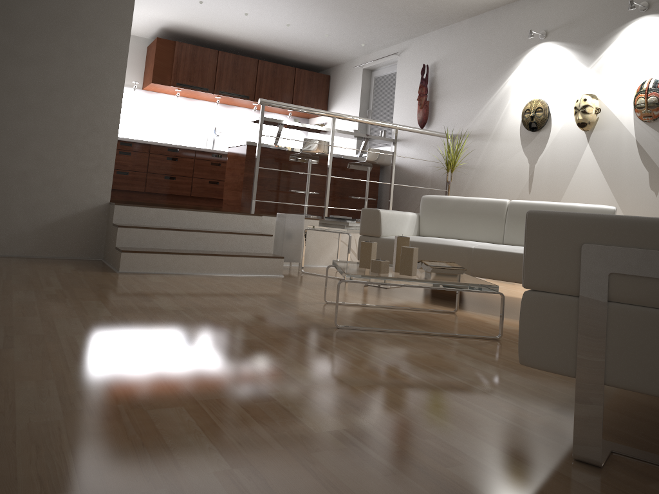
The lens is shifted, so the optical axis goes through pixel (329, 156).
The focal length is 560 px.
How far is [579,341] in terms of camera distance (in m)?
1.33

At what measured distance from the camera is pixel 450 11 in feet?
20.1

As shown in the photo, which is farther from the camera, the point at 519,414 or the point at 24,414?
the point at 519,414

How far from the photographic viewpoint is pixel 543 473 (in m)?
1.23

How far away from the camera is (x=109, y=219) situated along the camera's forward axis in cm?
439

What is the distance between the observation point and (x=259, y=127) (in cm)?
513

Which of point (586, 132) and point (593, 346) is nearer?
point (593, 346)

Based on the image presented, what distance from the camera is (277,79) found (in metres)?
8.49

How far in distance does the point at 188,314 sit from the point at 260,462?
152 cm

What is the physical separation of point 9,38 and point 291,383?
3670mm

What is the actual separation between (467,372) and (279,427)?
0.90 meters

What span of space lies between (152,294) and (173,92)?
5.53 metres

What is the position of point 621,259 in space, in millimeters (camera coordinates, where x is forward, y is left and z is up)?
(1303, -676, -237)

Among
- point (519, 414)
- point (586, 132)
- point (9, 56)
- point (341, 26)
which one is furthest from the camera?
point (341, 26)

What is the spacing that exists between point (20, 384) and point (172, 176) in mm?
6294

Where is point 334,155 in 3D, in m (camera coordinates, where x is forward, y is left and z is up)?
(6.94, -0.06, 0.01)

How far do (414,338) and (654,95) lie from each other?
3.01m

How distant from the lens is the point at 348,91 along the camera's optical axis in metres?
8.40

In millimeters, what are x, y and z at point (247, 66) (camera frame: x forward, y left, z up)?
(8254, 1202, 1323)

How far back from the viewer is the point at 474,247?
3702mm

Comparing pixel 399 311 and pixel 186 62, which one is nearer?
pixel 399 311

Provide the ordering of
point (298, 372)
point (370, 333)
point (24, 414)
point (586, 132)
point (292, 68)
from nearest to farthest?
point (24, 414) < point (298, 372) < point (370, 333) < point (586, 132) < point (292, 68)

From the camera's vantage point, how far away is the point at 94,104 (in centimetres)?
442
